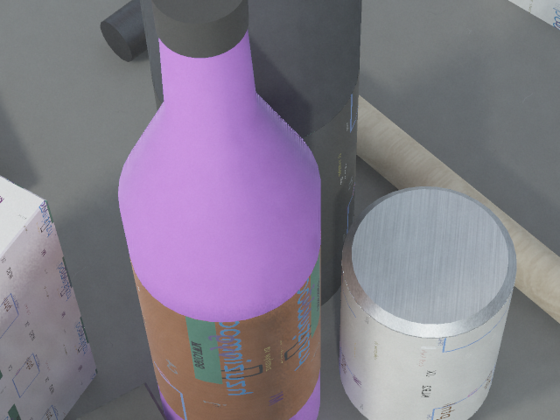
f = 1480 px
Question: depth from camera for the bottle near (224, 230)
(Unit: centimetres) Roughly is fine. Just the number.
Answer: 52

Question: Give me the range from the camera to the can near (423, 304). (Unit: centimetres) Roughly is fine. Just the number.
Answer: 61

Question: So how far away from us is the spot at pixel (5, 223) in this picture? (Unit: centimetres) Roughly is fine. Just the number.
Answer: 58

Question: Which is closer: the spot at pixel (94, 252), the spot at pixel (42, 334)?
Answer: spot at pixel (42, 334)

